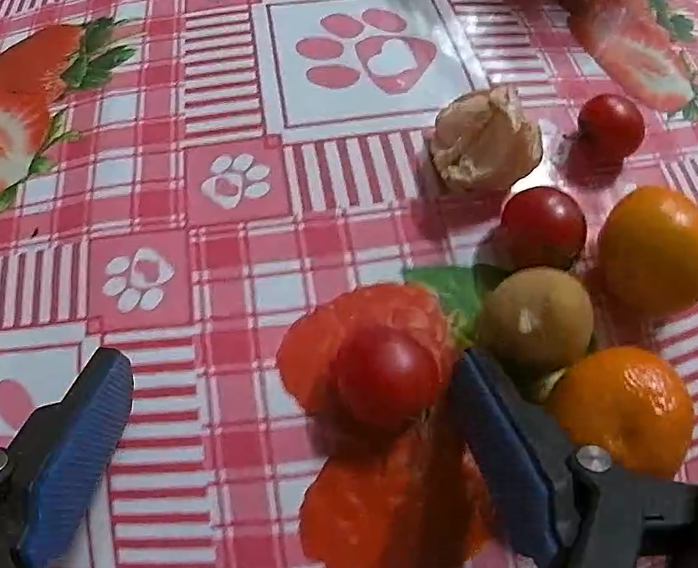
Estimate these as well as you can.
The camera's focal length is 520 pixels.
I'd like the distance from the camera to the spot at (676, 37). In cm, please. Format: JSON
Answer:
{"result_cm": 17.9}
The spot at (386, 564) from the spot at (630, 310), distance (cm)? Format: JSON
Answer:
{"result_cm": 9.4}
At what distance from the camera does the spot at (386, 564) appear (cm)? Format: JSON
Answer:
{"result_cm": 10.8}
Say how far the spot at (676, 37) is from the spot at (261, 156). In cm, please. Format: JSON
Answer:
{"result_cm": 19.3}
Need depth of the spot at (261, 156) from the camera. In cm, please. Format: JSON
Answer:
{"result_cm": 14.4}
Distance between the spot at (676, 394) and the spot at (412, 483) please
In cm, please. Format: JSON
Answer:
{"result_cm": 6.4}
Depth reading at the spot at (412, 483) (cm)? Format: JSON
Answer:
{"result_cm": 11.5}
